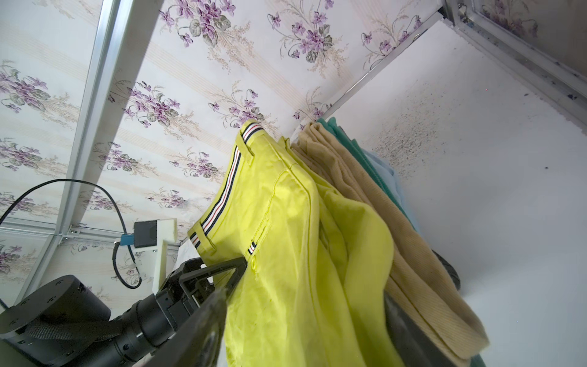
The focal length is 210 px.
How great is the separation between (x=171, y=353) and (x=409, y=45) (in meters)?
0.511

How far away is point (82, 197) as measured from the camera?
0.648m

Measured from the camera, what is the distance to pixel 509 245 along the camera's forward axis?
8.52 inches

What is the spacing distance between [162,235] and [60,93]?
0.406 m

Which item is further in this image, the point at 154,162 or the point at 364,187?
the point at 154,162

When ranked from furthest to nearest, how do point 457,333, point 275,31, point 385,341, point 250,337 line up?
1. point 275,31
2. point 250,337
3. point 457,333
4. point 385,341

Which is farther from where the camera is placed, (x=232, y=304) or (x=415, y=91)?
(x=415, y=91)

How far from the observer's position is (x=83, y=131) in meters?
0.424

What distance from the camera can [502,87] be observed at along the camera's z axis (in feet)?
0.867

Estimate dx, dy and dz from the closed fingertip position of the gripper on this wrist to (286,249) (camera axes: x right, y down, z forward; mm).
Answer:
(-8, 4, 85)

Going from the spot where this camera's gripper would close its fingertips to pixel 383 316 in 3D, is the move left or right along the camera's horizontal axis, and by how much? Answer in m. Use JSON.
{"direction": "right", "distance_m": 0.037}

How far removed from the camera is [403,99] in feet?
1.178

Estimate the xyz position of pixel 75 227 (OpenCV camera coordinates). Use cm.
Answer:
(-79.8, 15.3, 74.7)

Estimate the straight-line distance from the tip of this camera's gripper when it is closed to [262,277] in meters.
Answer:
0.123

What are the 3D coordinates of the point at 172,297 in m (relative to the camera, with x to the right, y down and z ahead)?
(-0.144, 0.125, 0.240)

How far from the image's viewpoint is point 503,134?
0.249 meters

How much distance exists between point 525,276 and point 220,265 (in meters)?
0.314

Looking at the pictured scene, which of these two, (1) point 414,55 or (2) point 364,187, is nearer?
(2) point 364,187

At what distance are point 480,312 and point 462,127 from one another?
211 millimetres

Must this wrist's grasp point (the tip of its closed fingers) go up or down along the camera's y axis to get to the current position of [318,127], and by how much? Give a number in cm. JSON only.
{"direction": "up", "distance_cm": 11.4}

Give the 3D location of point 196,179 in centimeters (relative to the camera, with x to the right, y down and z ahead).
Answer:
(-32.1, -0.8, 66.6)

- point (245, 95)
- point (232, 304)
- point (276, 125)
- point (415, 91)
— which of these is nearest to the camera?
point (232, 304)

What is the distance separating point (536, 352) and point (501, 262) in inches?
2.82

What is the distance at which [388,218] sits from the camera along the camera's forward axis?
7.12 inches

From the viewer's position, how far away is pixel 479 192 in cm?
24.8

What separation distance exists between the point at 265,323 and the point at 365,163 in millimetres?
185

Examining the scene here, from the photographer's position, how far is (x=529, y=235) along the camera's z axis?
209 millimetres
